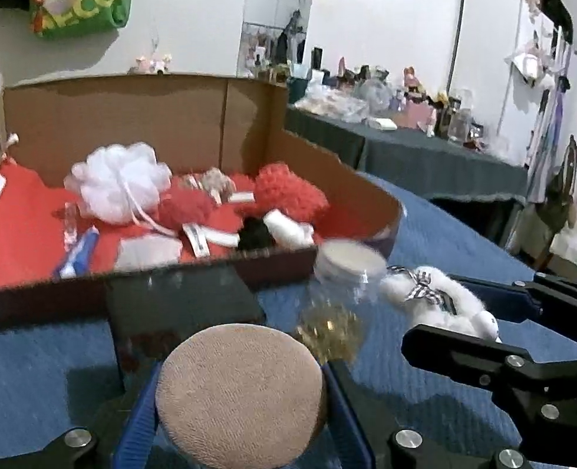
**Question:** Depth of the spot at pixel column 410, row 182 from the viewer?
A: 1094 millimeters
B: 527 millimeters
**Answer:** A: 1094 millimeters

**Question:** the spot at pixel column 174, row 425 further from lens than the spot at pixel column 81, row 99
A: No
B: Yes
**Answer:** A: No

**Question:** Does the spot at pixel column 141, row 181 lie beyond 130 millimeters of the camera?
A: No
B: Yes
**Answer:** B: Yes

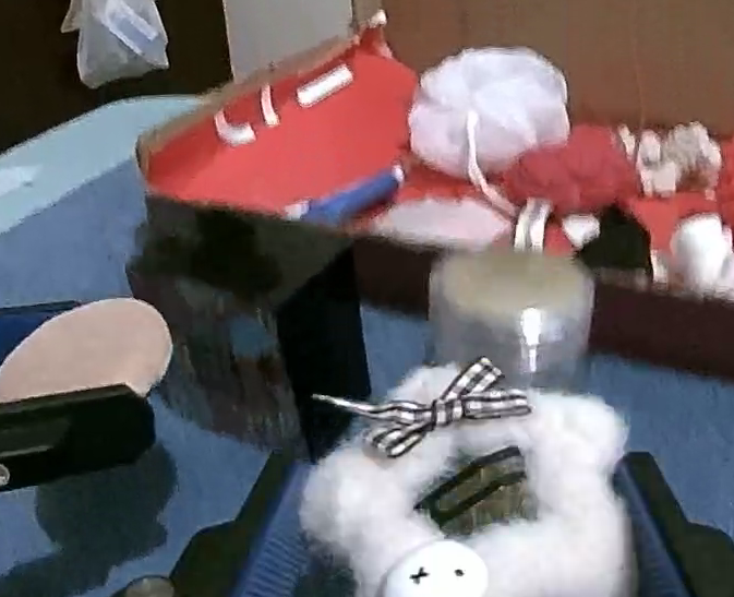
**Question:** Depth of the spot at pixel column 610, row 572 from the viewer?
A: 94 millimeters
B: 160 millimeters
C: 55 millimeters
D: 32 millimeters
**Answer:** A: 94 millimeters

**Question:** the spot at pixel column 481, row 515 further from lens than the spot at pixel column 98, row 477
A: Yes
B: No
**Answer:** B: No

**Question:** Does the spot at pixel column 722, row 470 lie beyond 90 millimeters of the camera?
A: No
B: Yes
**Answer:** B: Yes

